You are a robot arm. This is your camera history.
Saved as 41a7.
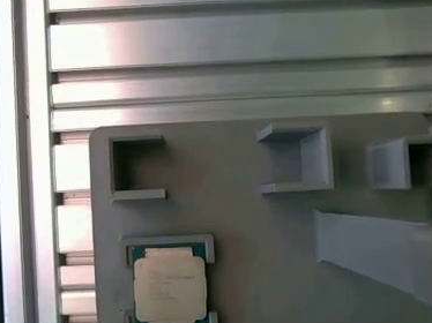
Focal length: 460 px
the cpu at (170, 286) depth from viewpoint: 27.1 centimetres.
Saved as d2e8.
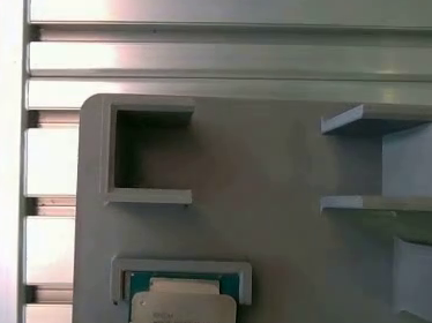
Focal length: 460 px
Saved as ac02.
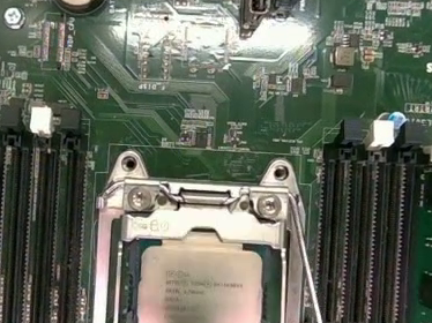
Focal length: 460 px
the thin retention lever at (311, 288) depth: 17.2 centimetres.
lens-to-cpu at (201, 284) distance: 16.1 centimetres.
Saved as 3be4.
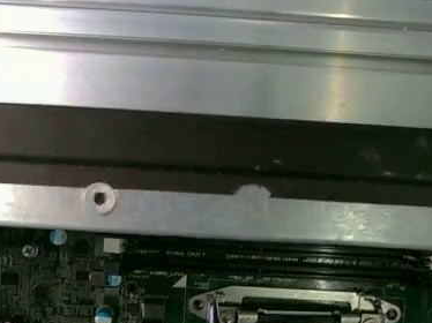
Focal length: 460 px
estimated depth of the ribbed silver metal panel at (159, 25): 23.6 centimetres.
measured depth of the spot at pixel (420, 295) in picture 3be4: 23.5 centimetres.
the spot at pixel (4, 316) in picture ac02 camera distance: 15.7 centimetres.
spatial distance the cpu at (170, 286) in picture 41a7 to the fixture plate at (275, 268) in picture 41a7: 7.0 centimetres.
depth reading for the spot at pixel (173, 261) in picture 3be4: 21.7 centimetres.
